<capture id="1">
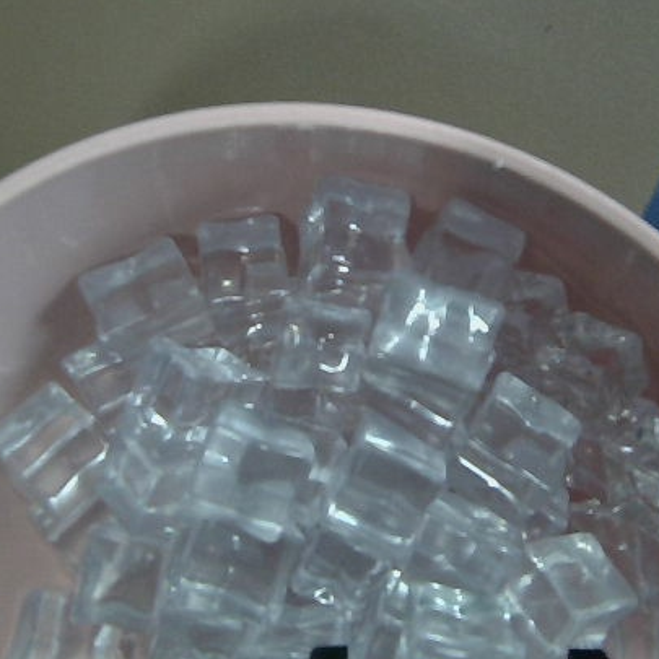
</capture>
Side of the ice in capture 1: left.
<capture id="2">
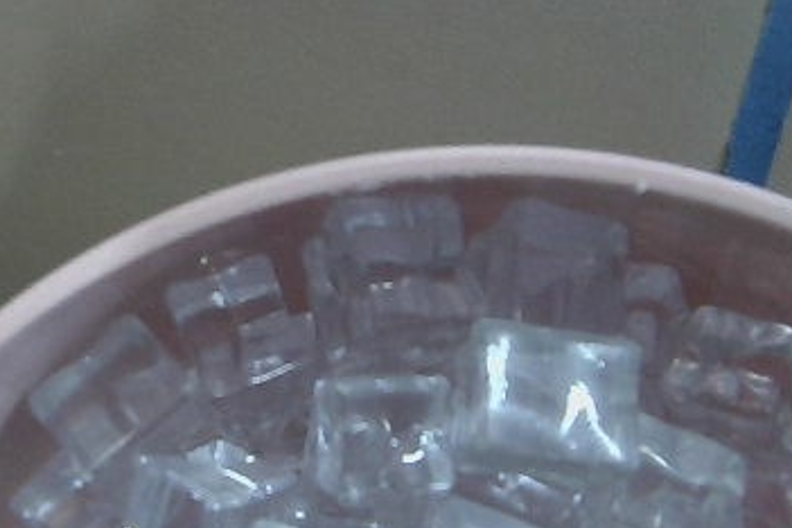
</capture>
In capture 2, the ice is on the right.
